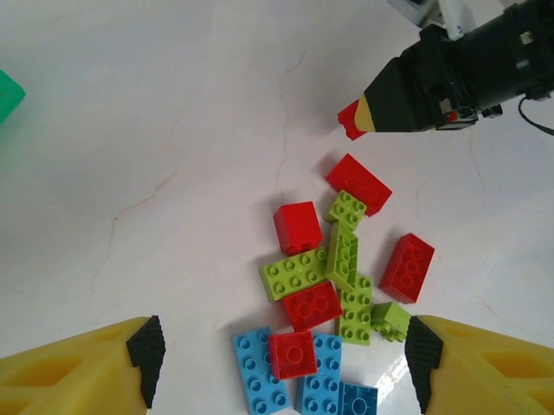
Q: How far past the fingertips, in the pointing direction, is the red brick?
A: 10.3 in
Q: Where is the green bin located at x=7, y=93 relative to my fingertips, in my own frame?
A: 8.9 in left / 1.4 in up / 8.6 in forward
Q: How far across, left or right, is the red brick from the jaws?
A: 2.6 in right
